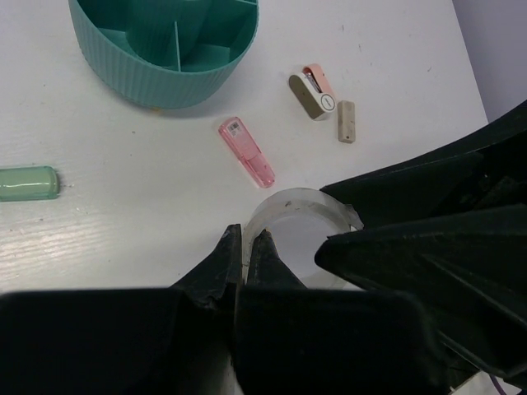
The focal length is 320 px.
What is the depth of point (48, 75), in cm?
28.7
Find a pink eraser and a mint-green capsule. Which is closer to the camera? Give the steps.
Pink eraser: pixel (233, 131), depth ≈ 34.3 cm
Mint-green capsule: pixel (25, 183), depth ≈ 25.7 cm
Comparison: 25.7 < 34.3
Closer to the camera: mint-green capsule
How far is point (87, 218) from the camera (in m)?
0.28
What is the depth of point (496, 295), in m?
0.11
